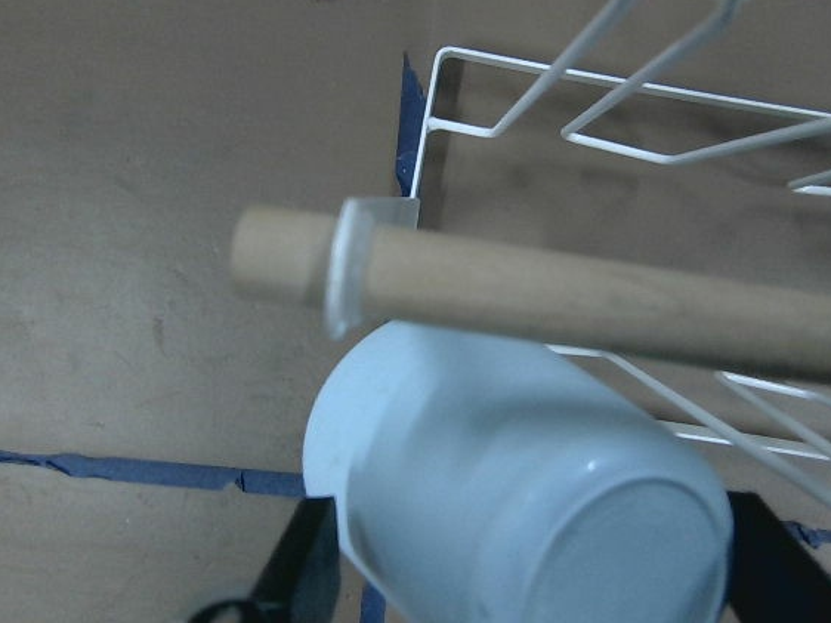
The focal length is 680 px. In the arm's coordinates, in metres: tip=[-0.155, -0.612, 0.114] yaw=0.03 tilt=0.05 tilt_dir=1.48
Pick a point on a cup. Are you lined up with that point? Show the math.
Cup: at (515, 489)
Where the gripper would land: (504, 402)
Offset right in the image ≈ -0.005 m
Offset up in the image ≈ 0.026 m (measured in the arm's xy plane; from this camera angle, the point appears below the landing spot)
Image right, in the arm's axes = (cos(yaw), sin(yaw)) = (cos(0.03), sin(0.03)) = (1.000, 0.030)
Image up, in the arm's axes = (-sin(yaw), cos(yaw)) = (-0.030, 1.000)
Move = offset right × image right + offset up × image up = -0.005 × (1.000, 0.030) + 0.026 × (-0.030, 1.000) = (-0.006, 0.026) m
New position = tip + move = (-0.155, -0.612) + (-0.006, 0.026) = (-0.161, -0.586) m
Length of the move = √((-0.006)² + 0.026²) = 0.027 m
Lined up (within 0.02 m)? 0.027 ≥ 0.02, so no
